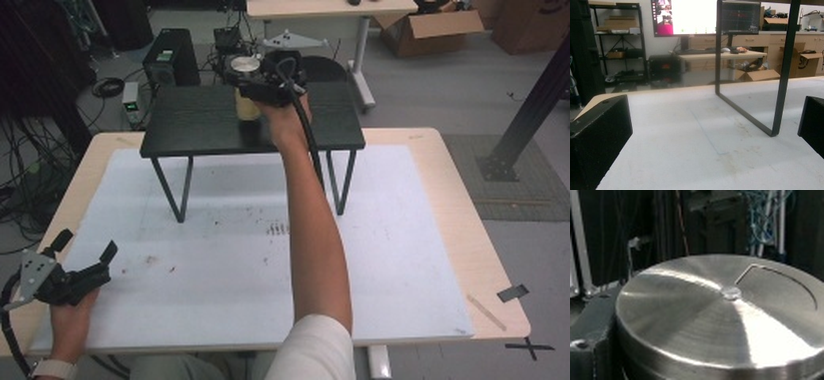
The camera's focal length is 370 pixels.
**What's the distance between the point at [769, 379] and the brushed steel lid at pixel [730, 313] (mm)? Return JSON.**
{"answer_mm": 18}

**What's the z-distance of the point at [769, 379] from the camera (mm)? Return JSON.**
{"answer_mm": 66}

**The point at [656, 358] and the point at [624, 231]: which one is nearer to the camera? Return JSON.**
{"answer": "point at [656, 358]"}

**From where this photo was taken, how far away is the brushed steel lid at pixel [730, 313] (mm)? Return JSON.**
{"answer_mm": 80}

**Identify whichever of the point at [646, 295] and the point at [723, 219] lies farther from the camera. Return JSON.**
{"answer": "point at [723, 219]"}

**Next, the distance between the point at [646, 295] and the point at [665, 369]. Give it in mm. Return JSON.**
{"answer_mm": 23}

